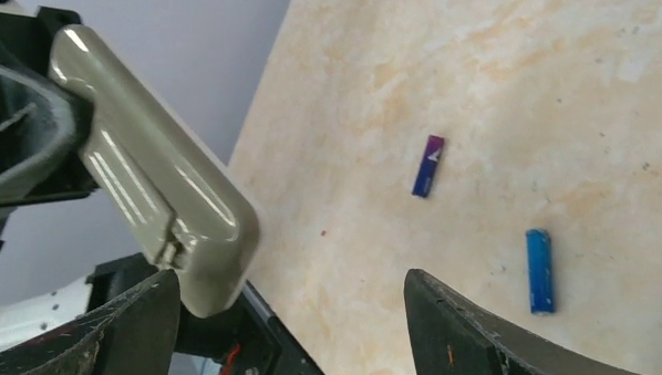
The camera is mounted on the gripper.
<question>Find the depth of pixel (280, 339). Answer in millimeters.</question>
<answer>426 mm.</answer>
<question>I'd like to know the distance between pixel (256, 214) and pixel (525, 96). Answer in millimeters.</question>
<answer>206 mm.</answer>
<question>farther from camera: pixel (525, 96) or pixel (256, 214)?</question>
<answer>Pixel (525, 96).</answer>
